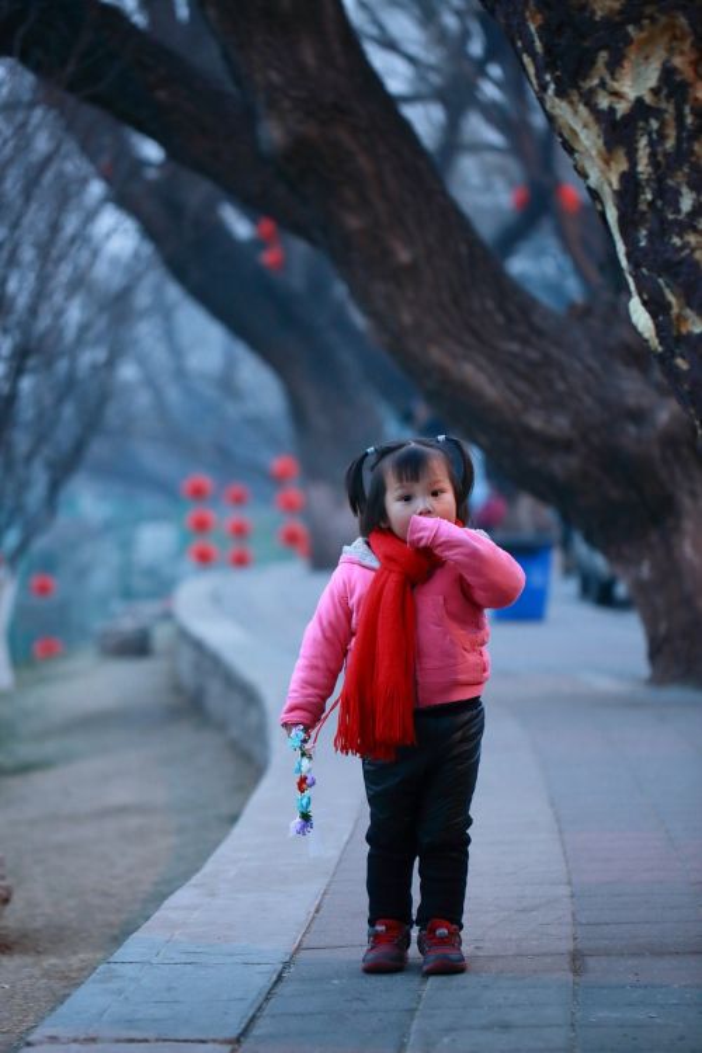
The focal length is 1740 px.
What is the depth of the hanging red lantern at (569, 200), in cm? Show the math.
Edges: (569, 183), (569, 213)
Actual size ≈ 33.0 cm
Size in the image = 213 - 183 = 30 px
Distance = focal length · actual size / size in the image = 1740 · 33.0 / 30 = 1914.0 cm
